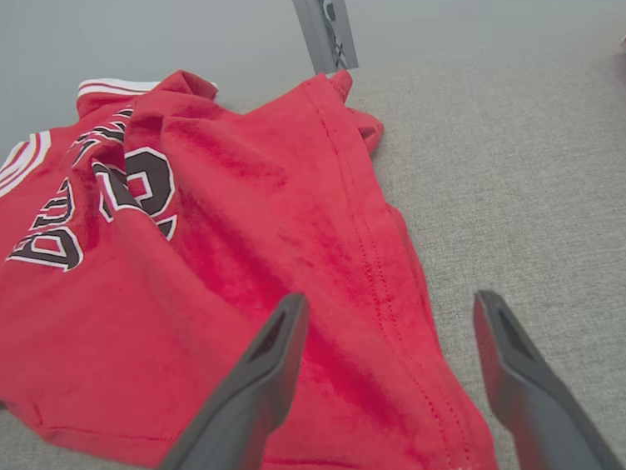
the spot at pixel column 146, row 232 camera distance: 7.9 inches
distance from camera to the spot at pixel column 394, row 407: 4.7 inches
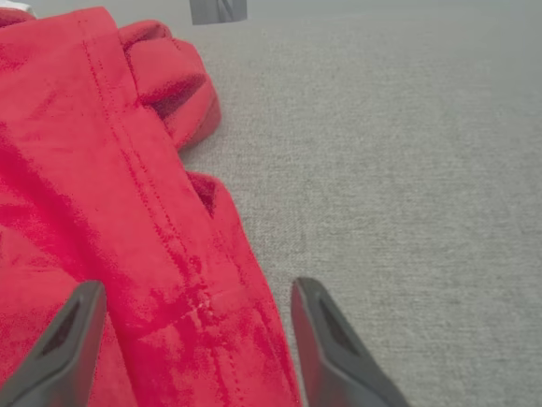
the spot at pixel column 464, row 108 camera distance: 8.8 inches
distance from camera to the spot at pixel column 115, row 161: 6.6 inches
